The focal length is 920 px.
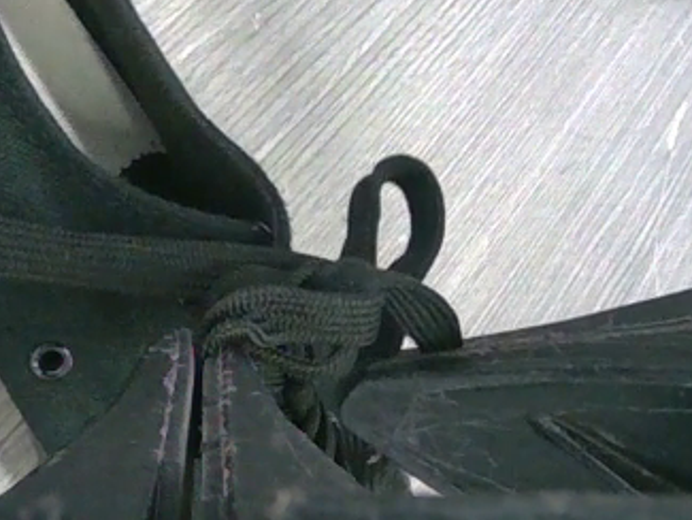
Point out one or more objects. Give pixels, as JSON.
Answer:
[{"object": "lace", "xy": [307, 314]}]

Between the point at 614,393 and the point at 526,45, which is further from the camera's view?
the point at 526,45

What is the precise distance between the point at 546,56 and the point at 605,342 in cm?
21.3

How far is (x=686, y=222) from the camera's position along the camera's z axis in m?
0.437

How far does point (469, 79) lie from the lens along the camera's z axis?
1.061 feet

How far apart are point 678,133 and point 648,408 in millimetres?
297

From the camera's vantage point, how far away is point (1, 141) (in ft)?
0.482

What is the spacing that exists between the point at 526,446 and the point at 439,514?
0.141 metres

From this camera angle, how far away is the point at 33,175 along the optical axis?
0.151 metres

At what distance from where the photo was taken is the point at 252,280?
0.155 meters

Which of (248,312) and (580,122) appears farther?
(580,122)

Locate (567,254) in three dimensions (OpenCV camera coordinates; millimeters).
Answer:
(83, -2, 369)

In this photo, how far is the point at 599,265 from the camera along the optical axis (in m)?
0.386

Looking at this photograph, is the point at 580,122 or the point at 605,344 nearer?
the point at 605,344

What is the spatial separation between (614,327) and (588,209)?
8.47 inches

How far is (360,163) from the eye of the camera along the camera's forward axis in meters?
0.287

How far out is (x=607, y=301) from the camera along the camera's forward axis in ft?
1.288

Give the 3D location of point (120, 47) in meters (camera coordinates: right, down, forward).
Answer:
(-0.045, -0.042, 0.178)
